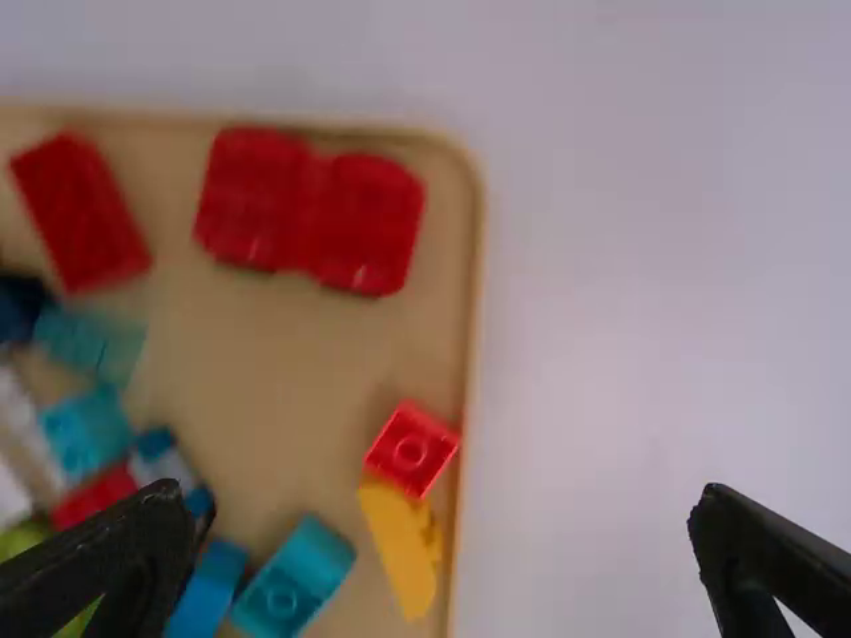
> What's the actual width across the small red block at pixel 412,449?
The width across the small red block at pixel 412,449 works out to 0.033 meters.
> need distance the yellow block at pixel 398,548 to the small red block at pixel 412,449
Going straight from the yellow block at pixel 398,548 to the small red block at pixel 412,449 covers 0.042 meters.
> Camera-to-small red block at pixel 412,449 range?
Along the camera's viewing axis, the small red block at pixel 412,449 is 0.231 meters out.
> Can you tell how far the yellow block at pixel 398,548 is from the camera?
The depth of the yellow block at pixel 398,548 is 0.222 meters.
